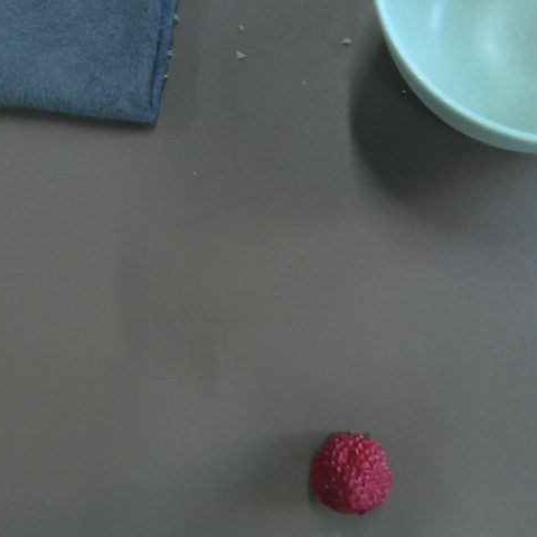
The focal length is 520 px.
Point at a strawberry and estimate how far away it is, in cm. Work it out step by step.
Position in the image: (350, 474)
Opposite edges: (311, 470), (392, 475)
Apparent size = sqrt((392 - 311)^2 + (475 - 470)^2) = 81 px
True size ≈ 3.2 cm
Distance from the camera = focal length * true size / apparent size = 520 * 3.2 / 81 = 20.5 cm
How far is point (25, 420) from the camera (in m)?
0.236
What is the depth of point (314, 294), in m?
0.231
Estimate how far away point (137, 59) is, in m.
0.234
